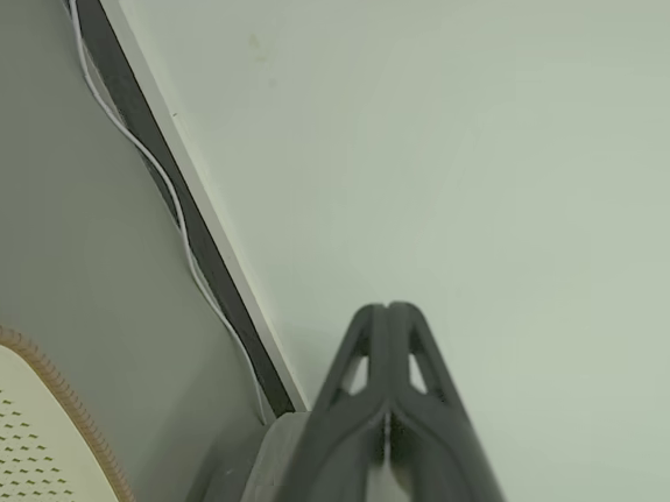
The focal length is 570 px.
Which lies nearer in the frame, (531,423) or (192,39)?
(192,39)

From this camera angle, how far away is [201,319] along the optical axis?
859 mm

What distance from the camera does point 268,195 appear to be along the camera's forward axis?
2.481 ft

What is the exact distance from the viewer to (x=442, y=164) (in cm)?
66.1

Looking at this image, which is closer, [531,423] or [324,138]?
[324,138]

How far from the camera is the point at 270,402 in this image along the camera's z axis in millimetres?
977

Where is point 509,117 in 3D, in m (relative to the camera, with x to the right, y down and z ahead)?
(0.185, -0.141, 0.608)

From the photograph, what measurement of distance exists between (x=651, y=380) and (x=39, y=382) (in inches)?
27.95

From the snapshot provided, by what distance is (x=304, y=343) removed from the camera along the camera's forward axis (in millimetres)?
898

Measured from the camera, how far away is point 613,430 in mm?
790

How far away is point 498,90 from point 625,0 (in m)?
0.137

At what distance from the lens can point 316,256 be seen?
0.792 metres

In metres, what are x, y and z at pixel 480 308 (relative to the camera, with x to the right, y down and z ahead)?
(0.196, 0.076, 0.758)

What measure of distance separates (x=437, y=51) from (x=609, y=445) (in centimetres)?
61.0

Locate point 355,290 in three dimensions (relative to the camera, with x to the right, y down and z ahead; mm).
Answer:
(31, 55, 804)

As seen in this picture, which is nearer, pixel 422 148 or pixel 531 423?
pixel 422 148

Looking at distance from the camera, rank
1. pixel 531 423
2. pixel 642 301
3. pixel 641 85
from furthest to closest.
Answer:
1. pixel 531 423
2. pixel 642 301
3. pixel 641 85

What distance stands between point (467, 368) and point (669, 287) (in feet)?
0.939

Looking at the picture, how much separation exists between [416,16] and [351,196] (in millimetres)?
224

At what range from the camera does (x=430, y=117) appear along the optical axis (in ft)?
2.077

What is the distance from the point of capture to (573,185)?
63.1cm

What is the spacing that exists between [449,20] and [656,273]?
1.239 ft

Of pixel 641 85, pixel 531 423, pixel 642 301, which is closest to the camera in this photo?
pixel 641 85
